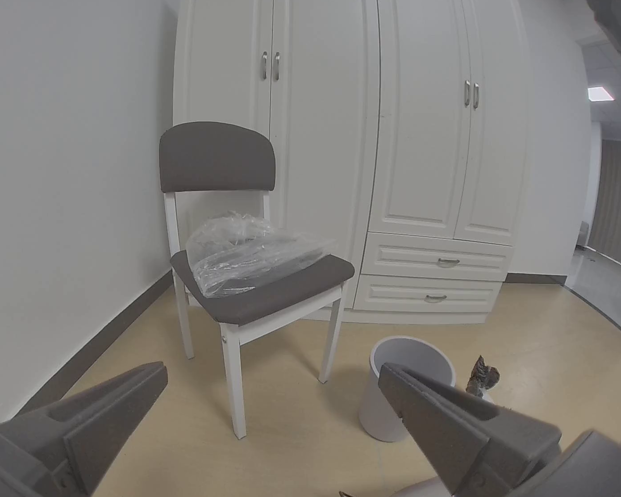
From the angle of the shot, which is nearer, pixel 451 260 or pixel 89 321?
pixel 89 321

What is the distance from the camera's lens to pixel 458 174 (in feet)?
2.807

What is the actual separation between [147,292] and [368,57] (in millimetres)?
1407

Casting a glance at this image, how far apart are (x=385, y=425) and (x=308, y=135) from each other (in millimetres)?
934

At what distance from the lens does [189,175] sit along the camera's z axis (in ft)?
1.820

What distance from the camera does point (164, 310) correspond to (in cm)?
97.4

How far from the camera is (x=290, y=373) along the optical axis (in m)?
0.749

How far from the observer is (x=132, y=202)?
2.697ft

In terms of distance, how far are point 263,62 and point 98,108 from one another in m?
0.632

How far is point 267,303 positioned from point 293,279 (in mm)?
103

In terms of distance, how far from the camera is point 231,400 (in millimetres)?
440

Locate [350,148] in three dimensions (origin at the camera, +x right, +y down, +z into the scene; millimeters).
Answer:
(154, -363, 817)

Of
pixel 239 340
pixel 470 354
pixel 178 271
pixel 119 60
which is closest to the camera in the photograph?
pixel 239 340

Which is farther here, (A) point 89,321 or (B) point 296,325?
(B) point 296,325

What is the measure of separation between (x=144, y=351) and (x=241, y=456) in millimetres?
557

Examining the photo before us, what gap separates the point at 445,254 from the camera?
0.962 m

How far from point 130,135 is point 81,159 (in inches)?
11.54

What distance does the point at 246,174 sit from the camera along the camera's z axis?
26.98 inches

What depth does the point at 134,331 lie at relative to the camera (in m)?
0.789

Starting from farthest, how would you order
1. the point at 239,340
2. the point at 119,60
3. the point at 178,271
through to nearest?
the point at 119,60
the point at 178,271
the point at 239,340

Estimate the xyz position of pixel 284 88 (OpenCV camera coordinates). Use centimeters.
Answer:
(-7.5, -57.7, 73.3)

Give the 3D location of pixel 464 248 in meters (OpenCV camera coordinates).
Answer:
(0.689, -0.005, 0.955)

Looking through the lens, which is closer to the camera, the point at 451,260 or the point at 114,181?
the point at 114,181
